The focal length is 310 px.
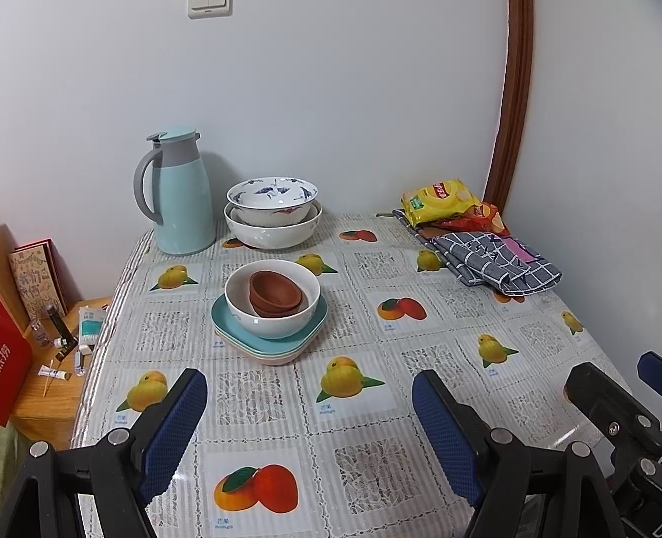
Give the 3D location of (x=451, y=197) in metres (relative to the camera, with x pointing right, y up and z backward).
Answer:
(0.283, 0.170, -0.675)

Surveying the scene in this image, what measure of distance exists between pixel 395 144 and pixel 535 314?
505 millimetres

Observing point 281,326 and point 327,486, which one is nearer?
point 327,486

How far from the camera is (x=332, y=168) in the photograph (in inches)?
27.71

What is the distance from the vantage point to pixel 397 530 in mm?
209

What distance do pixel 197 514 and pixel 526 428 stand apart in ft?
1.305

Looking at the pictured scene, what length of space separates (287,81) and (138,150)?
35.1 centimetres

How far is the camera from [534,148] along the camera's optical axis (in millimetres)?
680

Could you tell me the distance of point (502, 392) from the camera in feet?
1.154

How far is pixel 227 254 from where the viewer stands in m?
0.566

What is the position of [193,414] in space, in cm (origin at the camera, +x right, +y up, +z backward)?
(-4.7, -4.9, -8.9)

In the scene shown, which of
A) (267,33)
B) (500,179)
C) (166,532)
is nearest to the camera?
(166,532)

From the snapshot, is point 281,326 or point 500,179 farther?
point 500,179

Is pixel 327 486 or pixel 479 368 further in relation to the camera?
pixel 479 368

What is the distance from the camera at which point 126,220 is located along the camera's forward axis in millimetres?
607

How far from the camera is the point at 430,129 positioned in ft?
2.341

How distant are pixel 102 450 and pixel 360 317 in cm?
41.5

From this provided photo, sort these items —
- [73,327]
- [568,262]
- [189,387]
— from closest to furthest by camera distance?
[189,387], [73,327], [568,262]

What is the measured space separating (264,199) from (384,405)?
495 millimetres

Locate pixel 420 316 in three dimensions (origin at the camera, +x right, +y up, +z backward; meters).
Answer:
(0.142, -0.073, -0.469)

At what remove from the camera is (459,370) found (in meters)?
0.383

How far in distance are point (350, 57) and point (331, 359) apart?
61.3 centimetres

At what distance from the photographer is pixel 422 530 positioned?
207 millimetres
